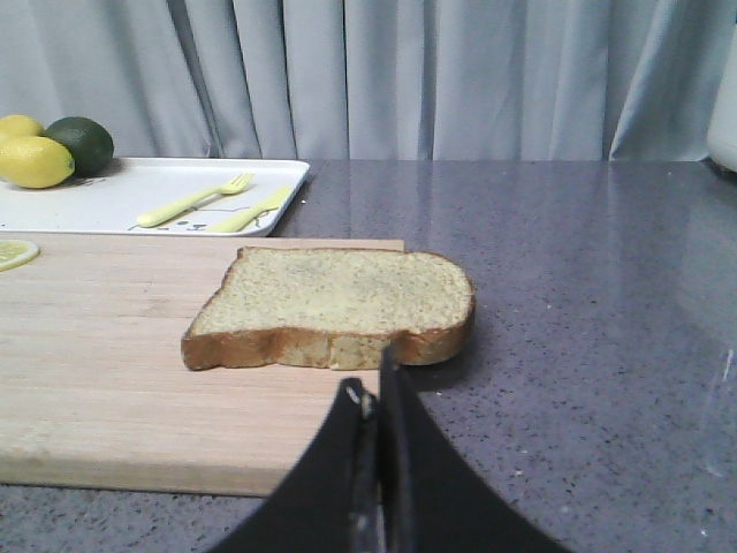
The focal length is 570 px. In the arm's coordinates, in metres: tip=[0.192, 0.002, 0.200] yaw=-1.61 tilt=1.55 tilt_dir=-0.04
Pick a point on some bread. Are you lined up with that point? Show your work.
Bread: at (340, 307)
Where the gripper would land if lowered vertically: below the image
Gap right in the image ≈ -0.020 m
Gap up in the image ≈ 0.167 m
Image right, in the arm's axes = (cos(yaw), sin(yaw)) = (cos(-1.61), sin(-1.61)) = (-0.039, -0.999)
Image up, in the arm's axes = (-sin(yaw), cos(yaw)) = (0.999, -0.039)
Move = gap right × image right + gap up × image up = -0.020 × (-0.039, -0.999) + 0.167 × (0.999, -0.039) = (0.168, 0.013) m
Target = tip + move = (0.192, 0.002) + (0.168, 0.013) = (0.360, 0.015) m
Distance to move = √(0.168² + 0.013²) = 0.169 m
Lined up (within 0.02 m)? 0.169 ≥ 0.02, so no
